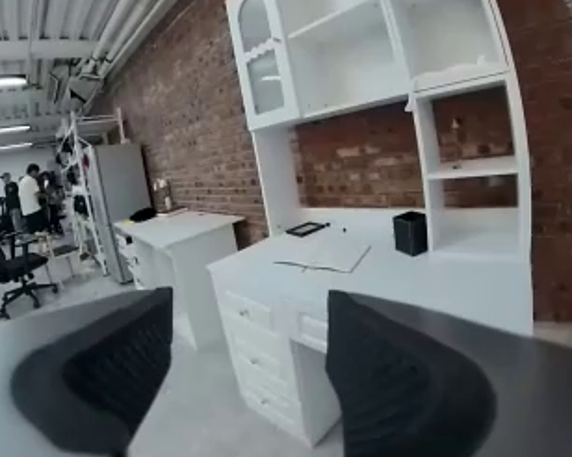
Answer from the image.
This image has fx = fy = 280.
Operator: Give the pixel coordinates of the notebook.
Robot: (324, 261)
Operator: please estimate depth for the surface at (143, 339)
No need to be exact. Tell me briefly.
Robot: The surface at (143, 339) sits about 7cm away.
